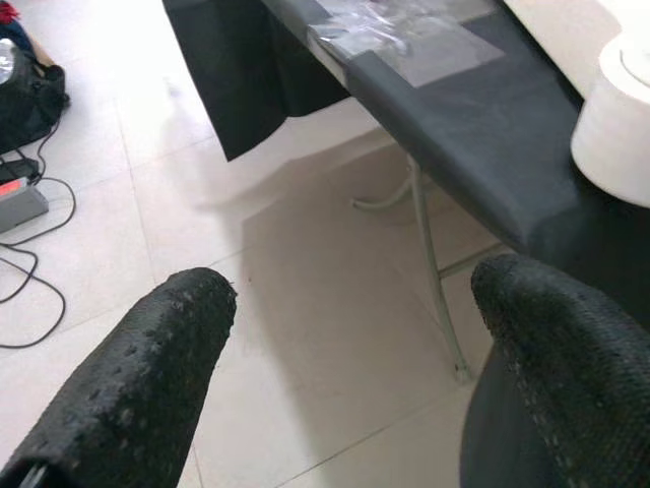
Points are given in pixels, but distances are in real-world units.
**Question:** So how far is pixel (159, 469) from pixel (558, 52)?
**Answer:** 300 mm

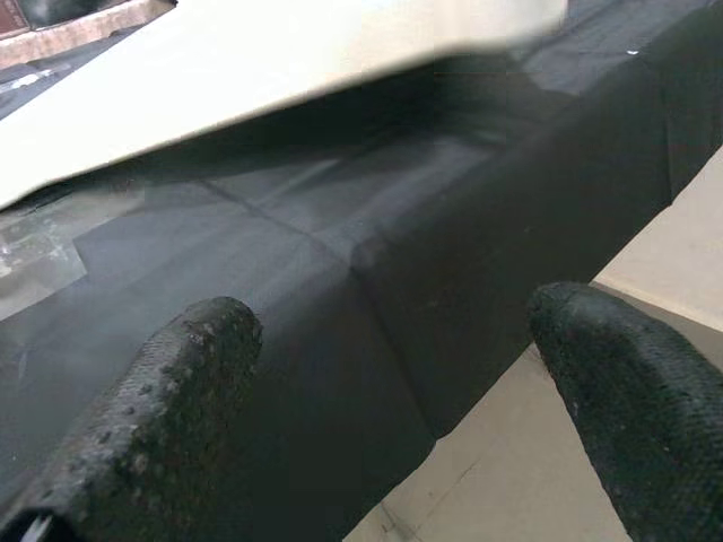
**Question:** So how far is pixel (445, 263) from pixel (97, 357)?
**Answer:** 150 mm

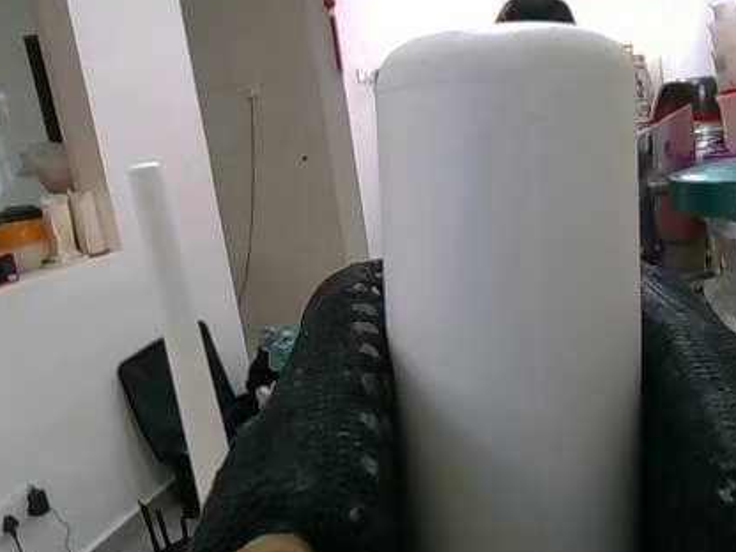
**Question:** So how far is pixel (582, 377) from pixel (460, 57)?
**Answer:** 32 mm

